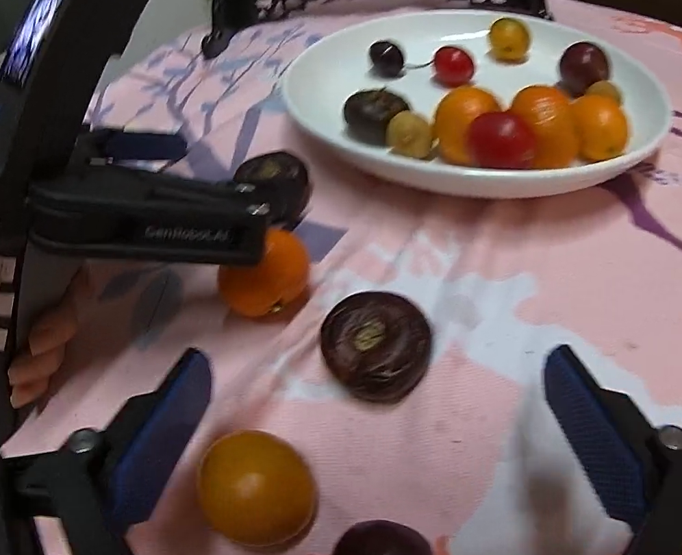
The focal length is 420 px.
Operator: Give the depth of point <187, 482> relative to the camera. Report lengths in centimetres. Roughly is fine.
Robot: 13 centimetres
Operator: Give the depth of point <633, 192> relative to the camera. Report lengths in centimetres. Roughly is fine.
Robot: 19 centimetres
Operator: Give the depth of point <643, 399> relative to the camera. Report lengths in centimetres. Roughly is fine.
Robot: 12 centimetres
Operator: Give the depth of point <453, 56> relative to the camera. Report lengths in centimetres. Roughly is fine.
Robot: 25 centimetres
Operator: Give the depth of point <595, 113> relative to the camera. Report lengths in centimetres. Roughly is fine.
Robot: 18 centimetres
Operator: Give the depth of point <185, 100> relative to the camera. Report lengths in centimetres. Roughly is fine.
Robot: 34 centimetres
Operator: What depth would a depth sensor at the camera report for point <425, 257>? Report lengths in centimetres. Roughly is fine.
Robot: 18 centimetres
Operator: How far are point <643, 399> and point <185, 100> from each other? Report lengths in centimetres. Roughly is fine.
Robot: 40 centimetres
